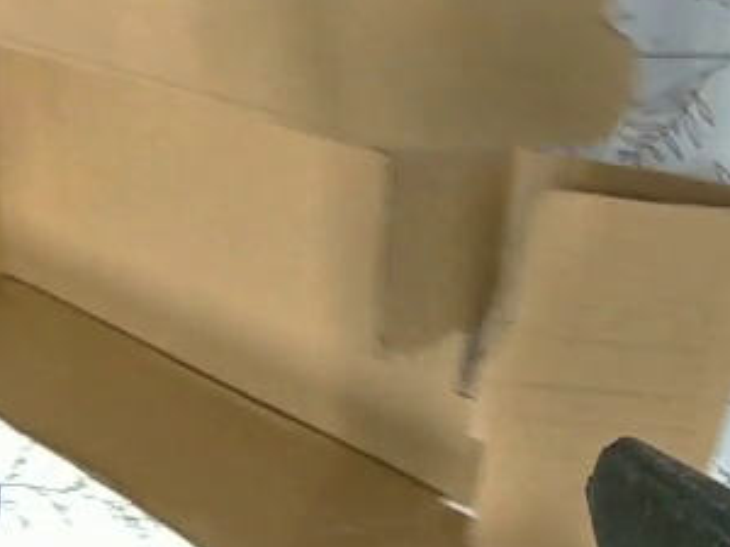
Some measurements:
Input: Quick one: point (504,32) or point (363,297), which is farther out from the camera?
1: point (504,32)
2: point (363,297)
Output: 2
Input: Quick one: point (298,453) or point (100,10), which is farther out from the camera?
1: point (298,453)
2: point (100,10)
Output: 1
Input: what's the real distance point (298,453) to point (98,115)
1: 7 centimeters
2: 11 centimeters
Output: 2
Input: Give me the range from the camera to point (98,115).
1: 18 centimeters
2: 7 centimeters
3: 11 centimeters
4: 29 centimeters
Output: 4
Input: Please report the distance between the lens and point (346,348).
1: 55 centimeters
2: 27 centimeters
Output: 2
